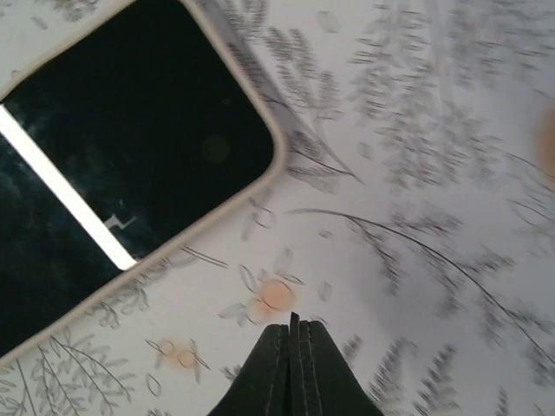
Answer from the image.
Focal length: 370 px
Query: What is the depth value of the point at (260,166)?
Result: 126 mm
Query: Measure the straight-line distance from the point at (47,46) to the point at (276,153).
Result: 91 mm
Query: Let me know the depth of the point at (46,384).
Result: 148 mm
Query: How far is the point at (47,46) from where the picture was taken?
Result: 134 mm
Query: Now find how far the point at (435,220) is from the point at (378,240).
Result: 23 mm
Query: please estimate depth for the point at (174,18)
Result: 121 mm
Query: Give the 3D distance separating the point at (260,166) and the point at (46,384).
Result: 122 mm
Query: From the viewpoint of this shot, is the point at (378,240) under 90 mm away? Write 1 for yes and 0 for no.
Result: 0
